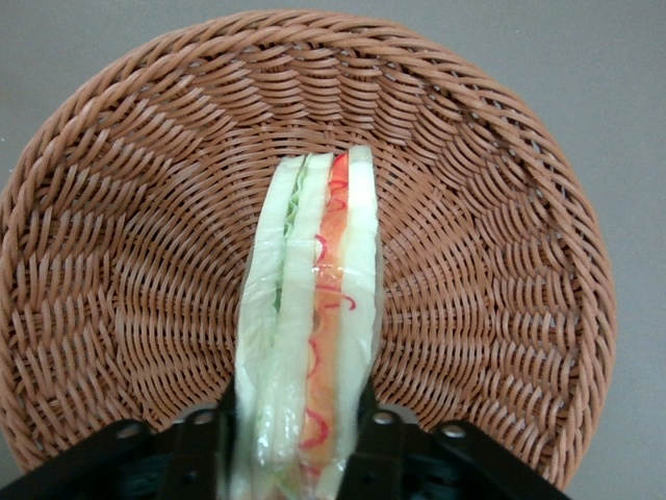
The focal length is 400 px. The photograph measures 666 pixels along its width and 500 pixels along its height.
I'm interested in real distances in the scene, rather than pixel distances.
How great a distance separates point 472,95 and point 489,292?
0.107m

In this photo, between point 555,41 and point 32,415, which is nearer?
point 32,415

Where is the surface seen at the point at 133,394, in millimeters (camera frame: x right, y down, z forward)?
(-119, 82, 236)

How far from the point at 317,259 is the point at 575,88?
0.188 metres

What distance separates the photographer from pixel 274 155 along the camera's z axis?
215 mm

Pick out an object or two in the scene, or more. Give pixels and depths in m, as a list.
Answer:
- woven basket floor [125,260]: 0.227 m
- wedge [312,302]: 0.138 m

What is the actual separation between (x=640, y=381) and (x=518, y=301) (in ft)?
0.372

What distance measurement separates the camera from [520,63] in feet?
0.733

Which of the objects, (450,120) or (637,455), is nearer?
(450,120)

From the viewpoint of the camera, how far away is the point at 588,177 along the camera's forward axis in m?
0.231

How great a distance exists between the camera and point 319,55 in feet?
0.571

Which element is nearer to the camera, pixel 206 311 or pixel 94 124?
pixel 94 124

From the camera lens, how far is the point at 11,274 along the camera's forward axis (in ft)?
0.611

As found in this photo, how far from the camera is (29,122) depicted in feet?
0.748

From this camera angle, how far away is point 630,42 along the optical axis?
0.222 metres

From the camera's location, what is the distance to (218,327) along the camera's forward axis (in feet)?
0.754

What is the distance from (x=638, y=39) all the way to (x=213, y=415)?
0.281m

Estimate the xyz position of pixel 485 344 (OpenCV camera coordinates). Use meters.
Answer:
(0.084, 0.050, 0.227)
